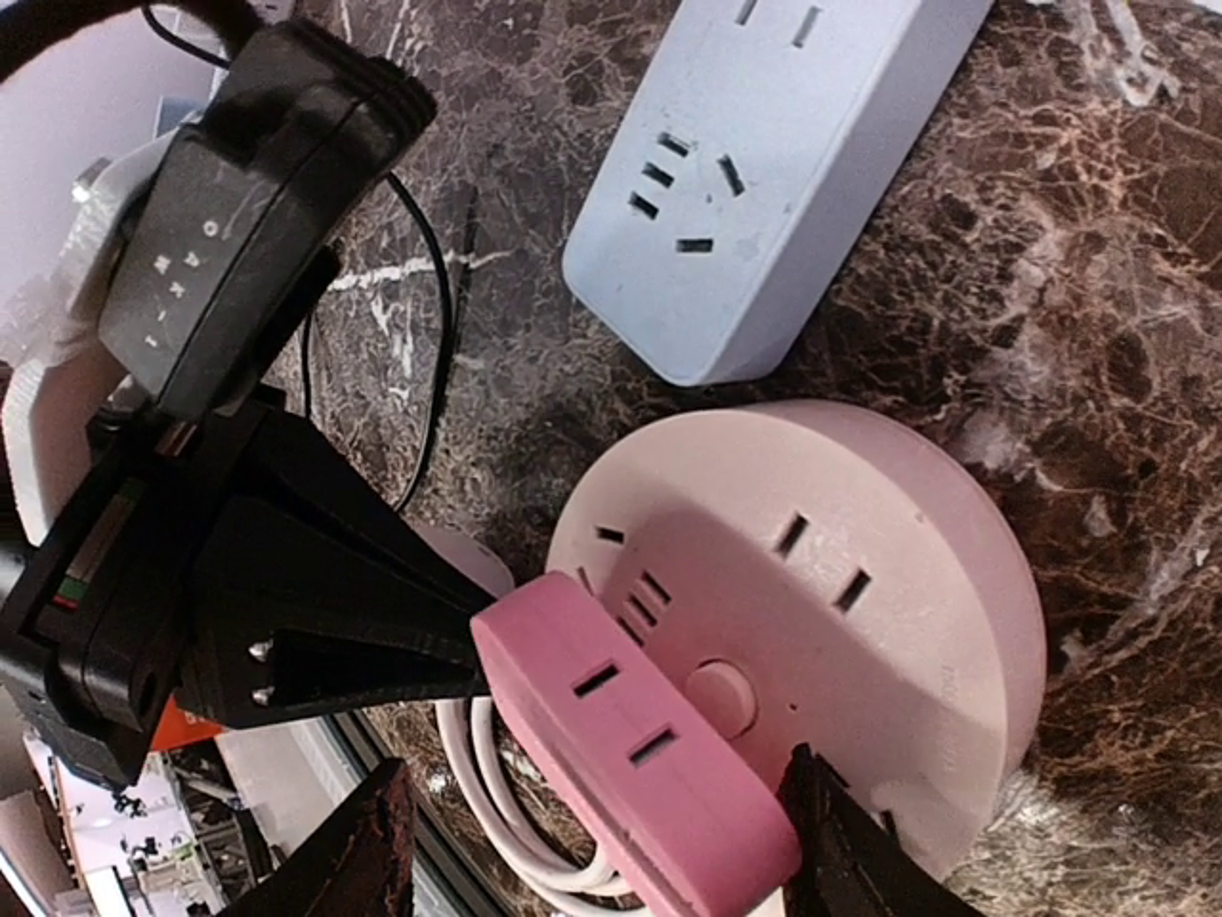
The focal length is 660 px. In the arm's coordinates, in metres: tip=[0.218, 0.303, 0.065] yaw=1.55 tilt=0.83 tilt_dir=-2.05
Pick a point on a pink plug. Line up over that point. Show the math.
Pink plug: at (694, 830)
Going straight down, the gripper lands at: (595, 791)
Error right in the image ~ 0.020 m
Error up in the image ~ 0.004 m
Image right, in the arm's axes = (cos(yaw), sin(yaw)) = (cos(1.55), sin(1.55)) = (0.021, 1.000)
Image up, in the arm's axes = (-sin(yaw), cos(yaw)) = (-1.000, 0.021)
Move = error right * image right + error up * image up = 0.020 * (0.021, 1.000) + 0.004 * (-1.000, 0.021) = (-0.004, 0.020) m
Target = tip + move = (0.218, 0.303) + (-0.004, 0.020) = (0.214, 0.323) m
Length of the move = sqrt((-0.004)**2 + 0.020**2) = 0.02040 m
Lined up before the move (within 0.02 m)? 0.02040 >= 0.02, so no
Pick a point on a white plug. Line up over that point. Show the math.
White plug: at (778, 113)
Going straight down, the gripper lands at: (595, 791)
Error right in the image ~ 0.015 m
Error up in the image ~ 0.105 m
Image right, in the arm's axes = (cos(yaw), sin(yaw)) = (cos(1.55), sin(1.55)) = (0.021, 1.000)
Image up, in the arm's axes = (-sin(yaw), cos(yaw)) = (-1.000, 0.021)
Move = error right * image right + error up * image up = 0.015 * (0.021, 1.000) + 0.105 * (-1.000, 0.021) = (-0.105, 0.017) m
Target = tip + move = (0.218, 0.303) + (-0.105, 0.017) = (0.113, 0.320) m
Length of the move = sqrt((-0.105)**2 + 0.017**2) = 0.106 m
Lined up before the move (within 0.02 m)? 0.106 >= 0.02, so no
